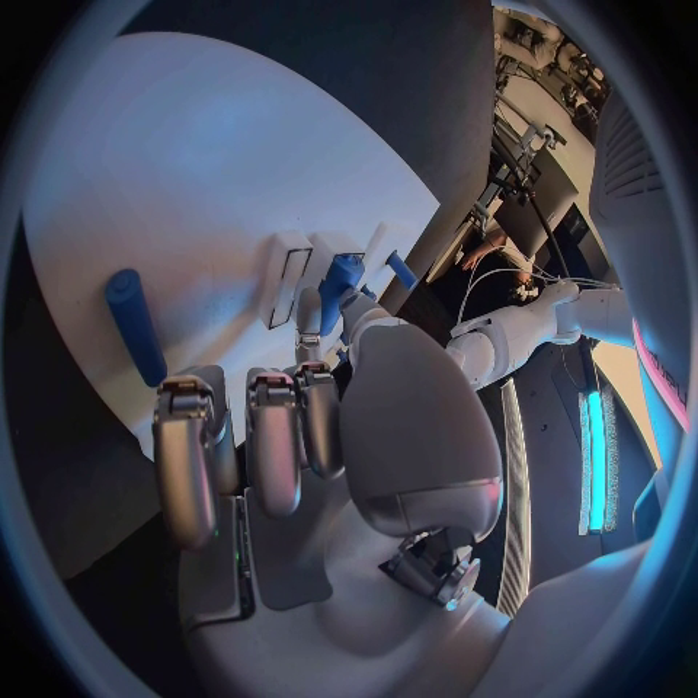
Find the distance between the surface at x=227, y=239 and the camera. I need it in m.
It's about 0.076 meters away.
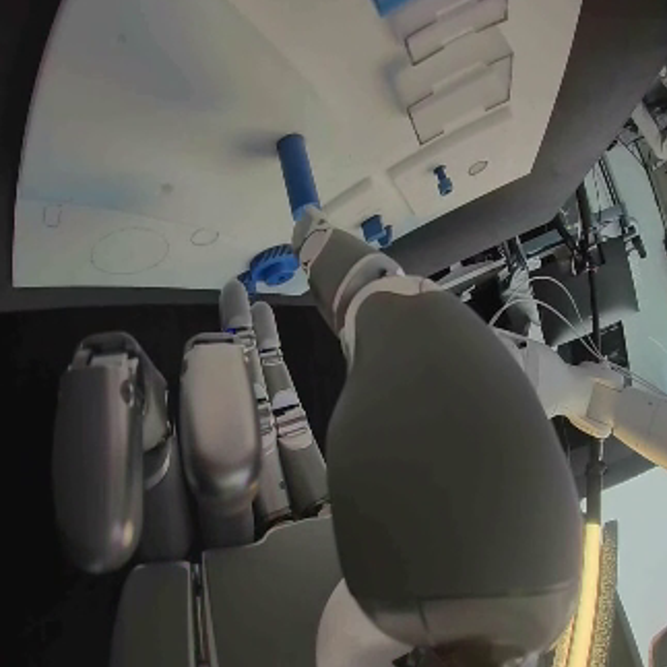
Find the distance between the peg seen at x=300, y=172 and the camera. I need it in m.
It's about 0.139 meters away.
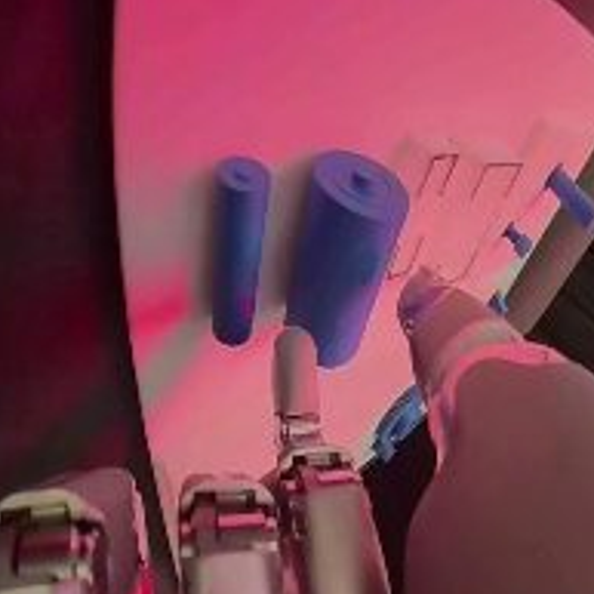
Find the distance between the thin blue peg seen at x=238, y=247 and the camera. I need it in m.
It's about 0.120 meters away.
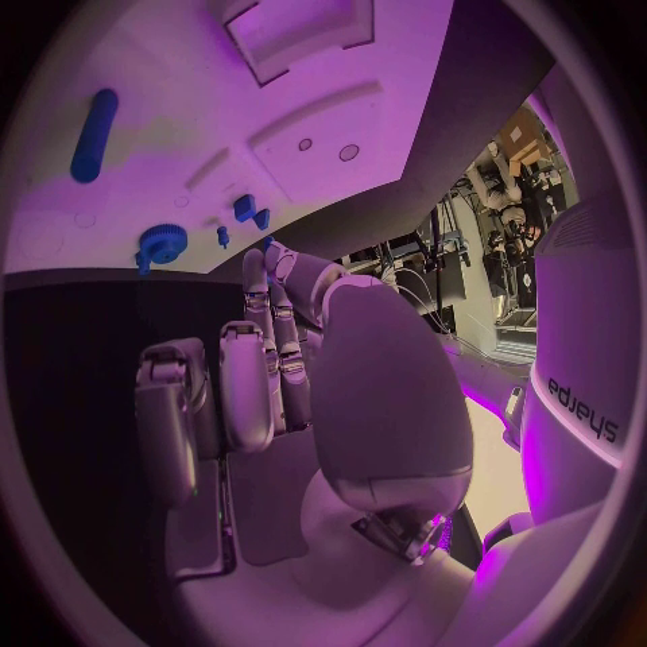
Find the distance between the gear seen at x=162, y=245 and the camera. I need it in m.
It's about 0.159 meters away.
